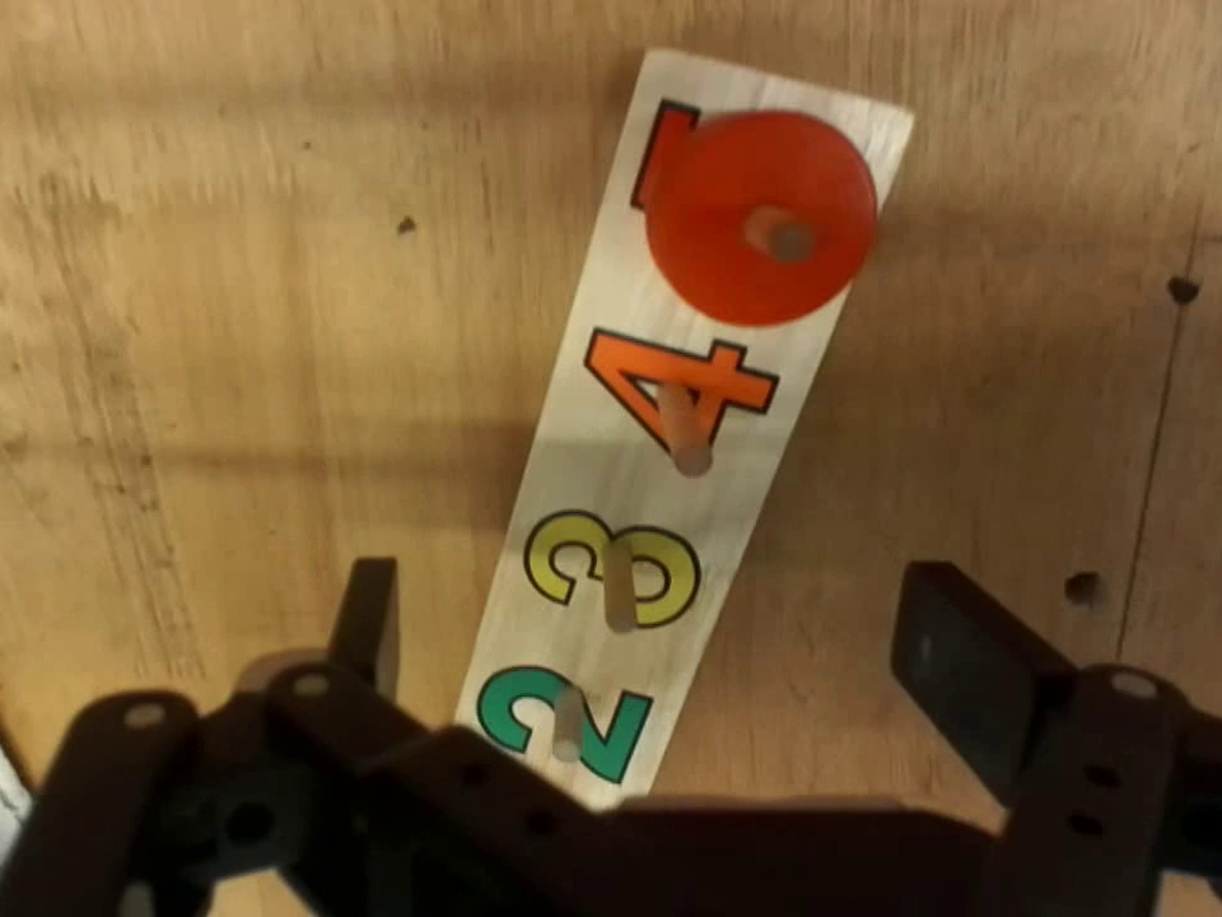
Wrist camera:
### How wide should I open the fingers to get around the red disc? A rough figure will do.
Around 4 cm

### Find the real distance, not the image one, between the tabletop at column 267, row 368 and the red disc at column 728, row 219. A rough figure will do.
Around 11 cm

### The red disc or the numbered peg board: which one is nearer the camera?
The red disc

